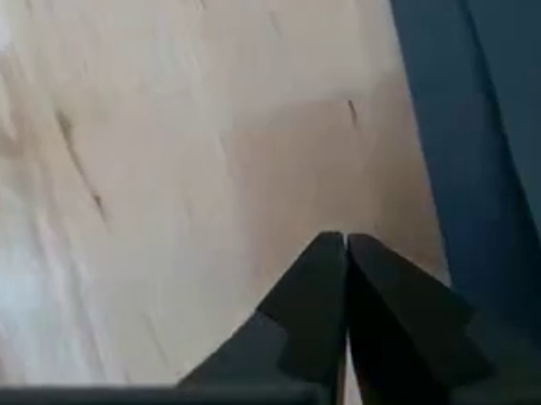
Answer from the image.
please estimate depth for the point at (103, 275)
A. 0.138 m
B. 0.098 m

A.

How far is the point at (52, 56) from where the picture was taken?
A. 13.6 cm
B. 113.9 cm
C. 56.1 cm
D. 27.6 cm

A.

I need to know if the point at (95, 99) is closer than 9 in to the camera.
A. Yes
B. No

A.

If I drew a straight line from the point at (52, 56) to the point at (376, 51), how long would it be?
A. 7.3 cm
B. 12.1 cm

A.

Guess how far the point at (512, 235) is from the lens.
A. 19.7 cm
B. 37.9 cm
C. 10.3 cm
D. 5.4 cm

C.

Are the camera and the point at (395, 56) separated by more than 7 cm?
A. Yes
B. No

A.

